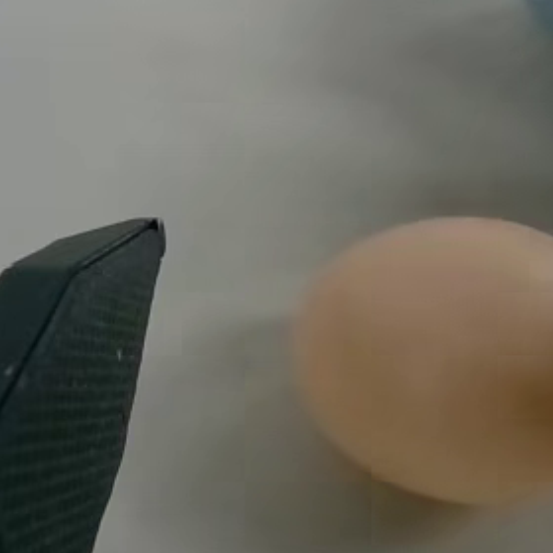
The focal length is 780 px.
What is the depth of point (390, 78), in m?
0.177
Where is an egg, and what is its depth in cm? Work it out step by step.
Position in the image: (474, 354)
Edge pixels: (472, 220), (472, 504)
Size in pixels = 504 - 220 = 284 px
Actual size: about 3.7 cm
Depth = focal length * actual size / size in pixels = 780 * 3.7 / 284 = 10.2 cm
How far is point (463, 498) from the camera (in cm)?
10.1
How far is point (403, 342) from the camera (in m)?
0.097
